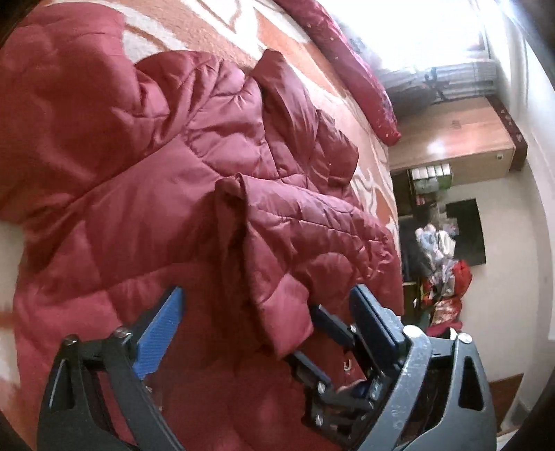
- For this image, determine the depth of the spot at pixel [239, 162]. A rough figure will do.
- 16 cm
- What depth does the camera see the spot at pixel [169, 126] at? A rough figure will do.
- 11 cm
- Of the spot at pixel [133, 163] and the spot at pixel [228, 207], which lies nearer to the camera?
- the spot at pixel [133, 163]
